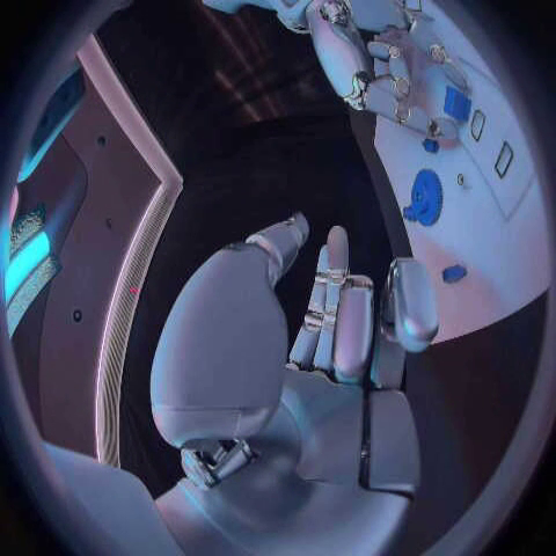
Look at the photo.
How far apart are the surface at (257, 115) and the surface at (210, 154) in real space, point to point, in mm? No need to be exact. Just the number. 590
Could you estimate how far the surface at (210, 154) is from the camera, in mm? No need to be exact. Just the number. 1311
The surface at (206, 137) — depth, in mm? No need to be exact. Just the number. 1167
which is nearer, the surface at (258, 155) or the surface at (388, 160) surface at (388, 160)
